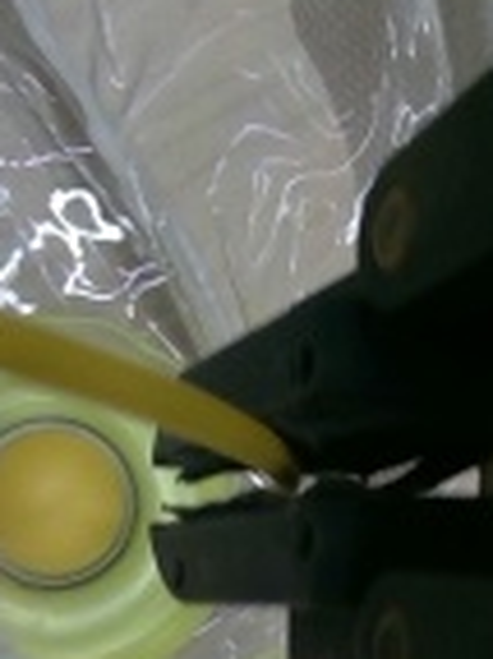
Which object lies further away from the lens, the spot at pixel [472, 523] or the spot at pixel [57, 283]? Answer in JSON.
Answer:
{"value": "spot at pixel [57, 283]"}
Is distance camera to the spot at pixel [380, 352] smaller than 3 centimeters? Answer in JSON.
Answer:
{"value": false}
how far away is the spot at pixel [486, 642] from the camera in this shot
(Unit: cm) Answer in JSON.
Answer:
{"value_cm": 6.0}
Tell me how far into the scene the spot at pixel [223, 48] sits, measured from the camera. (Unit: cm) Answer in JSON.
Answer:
{"value_cm": 32.3}
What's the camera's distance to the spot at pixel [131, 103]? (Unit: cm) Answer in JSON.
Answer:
{"value_cm": 30.6}
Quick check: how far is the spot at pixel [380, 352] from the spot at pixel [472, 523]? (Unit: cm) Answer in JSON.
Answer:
{"value_cm": 1.6}
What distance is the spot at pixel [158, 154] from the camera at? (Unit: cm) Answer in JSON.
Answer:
{"value_cm": 30.5}
